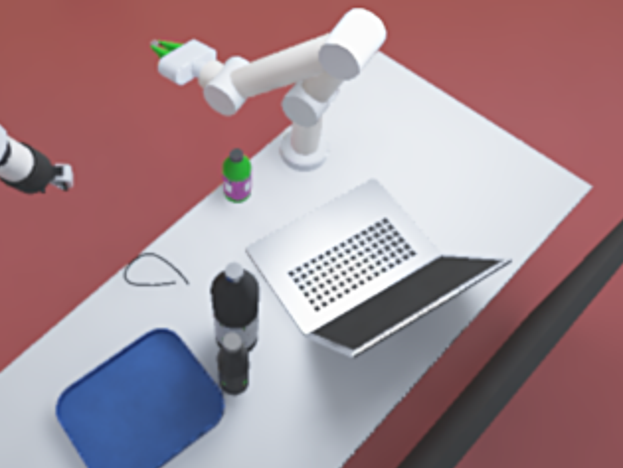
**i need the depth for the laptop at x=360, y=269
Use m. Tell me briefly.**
Approximately 1.43 m.

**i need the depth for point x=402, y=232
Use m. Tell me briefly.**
Approximately 1.49 m.

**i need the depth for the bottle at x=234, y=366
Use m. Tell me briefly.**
Approximately 1.15 m.

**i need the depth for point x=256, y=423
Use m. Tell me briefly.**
Approximately 1.26 m.

